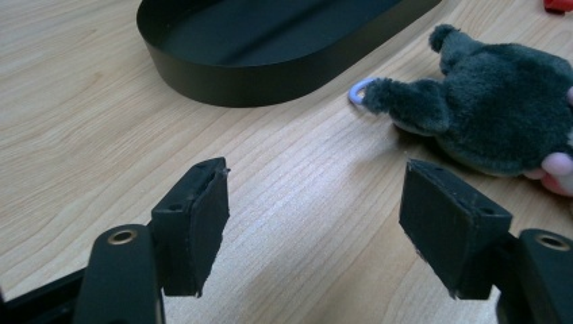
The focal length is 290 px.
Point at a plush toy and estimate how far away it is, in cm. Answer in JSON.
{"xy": [493, 111], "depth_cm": 12.4}
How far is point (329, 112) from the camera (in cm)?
18.2
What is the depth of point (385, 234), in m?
0.136
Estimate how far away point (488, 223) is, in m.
0.065
